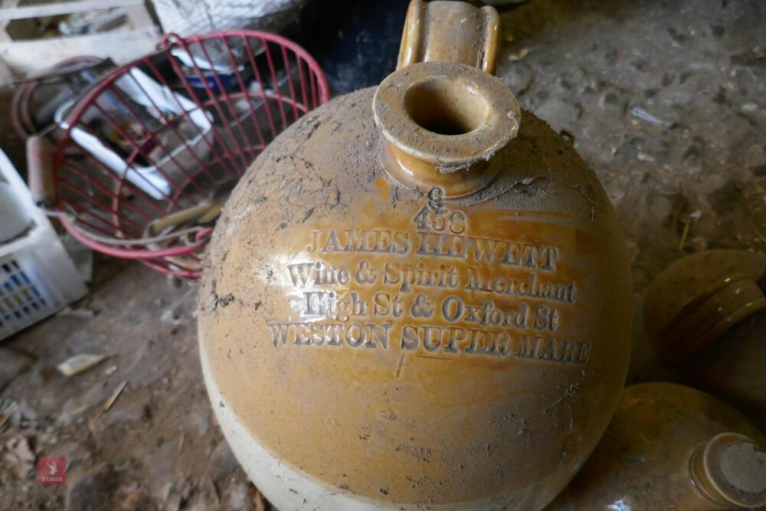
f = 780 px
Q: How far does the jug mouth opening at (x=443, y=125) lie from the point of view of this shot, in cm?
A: 44.3cm
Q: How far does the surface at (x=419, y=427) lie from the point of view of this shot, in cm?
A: 43.0cm
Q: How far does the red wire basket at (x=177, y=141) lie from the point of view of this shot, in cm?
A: 94.2cm
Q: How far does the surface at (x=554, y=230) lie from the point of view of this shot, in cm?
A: 44.3cm
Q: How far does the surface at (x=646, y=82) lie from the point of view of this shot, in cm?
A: 103.7cm
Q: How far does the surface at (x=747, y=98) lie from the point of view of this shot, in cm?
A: 99.4cm
